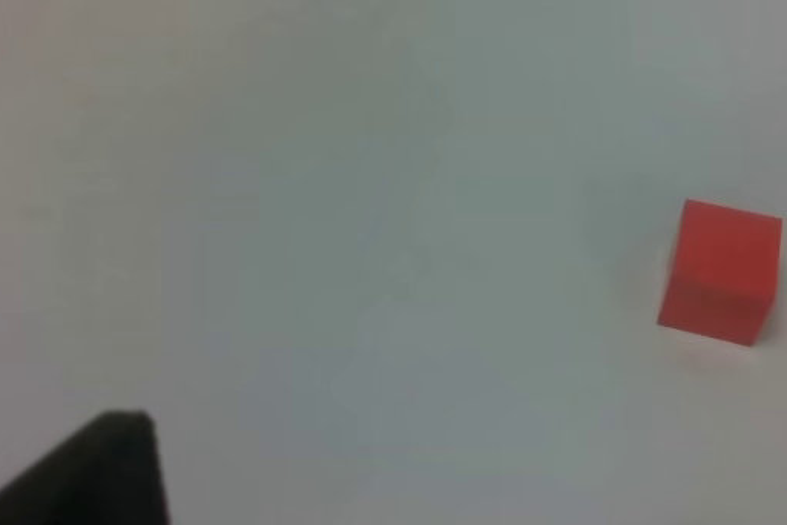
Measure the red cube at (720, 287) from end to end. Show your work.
Real size ~ 5.3 cm
Endpoints: (710, 335), (739, 211)
Size in the image = sqrt((739 - 710)**2 + (335 - 211)**2) = 127 px
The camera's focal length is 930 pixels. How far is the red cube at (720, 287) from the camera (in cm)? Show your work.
Distance = focal length * real size / size in the image = 930 * 5.3 / 127 = 38.8 cm
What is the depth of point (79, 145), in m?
0.47
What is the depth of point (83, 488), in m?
0.10
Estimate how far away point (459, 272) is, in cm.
42.0
